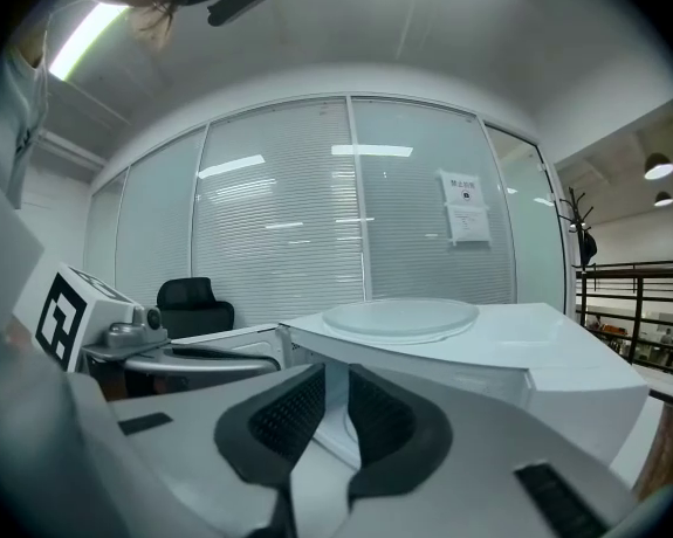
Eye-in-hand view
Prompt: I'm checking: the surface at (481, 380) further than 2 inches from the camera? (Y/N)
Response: Y.

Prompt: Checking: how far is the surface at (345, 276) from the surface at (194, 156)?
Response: 55.0 inches.

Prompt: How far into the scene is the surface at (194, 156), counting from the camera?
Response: 38.8 inches.

